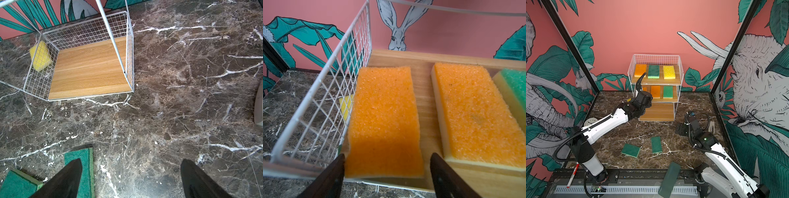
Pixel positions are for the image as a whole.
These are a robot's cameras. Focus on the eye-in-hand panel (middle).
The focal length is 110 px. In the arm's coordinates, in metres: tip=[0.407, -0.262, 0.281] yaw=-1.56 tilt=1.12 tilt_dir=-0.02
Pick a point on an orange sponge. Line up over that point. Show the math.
Orange sponge: pixel (384, 120)
Where the gripper would land: (387, 158)
Offset right in the image ≈ -0.003 m
Offset up in the image ≈ 0.031 m
Image right, in the arm's axes = (cos(yaw), sin(yaw)) = (cos(-1.56), sin(-1.56)) = (0.011, -1.000)
Image up, in the arm's axes = (-sin(yaw), cos(yaw)) = (1.000, 0.011)
Move = offset right * image right + offset up * image up = -0.003 * (0.011, -1.000) + 0.031 * (1.000, 0.011) = (0.031, 0.003) m
Goal = tip + move = (0.407, -0.262) + (0.031, 0.003) = (0.438, -0.259) m
Distance to move = sqrt(0.031^2 + 0.003^2) = 0.031 m
Lined up before the move (within 0.02 m)? 0.031 >= 0.02, so no
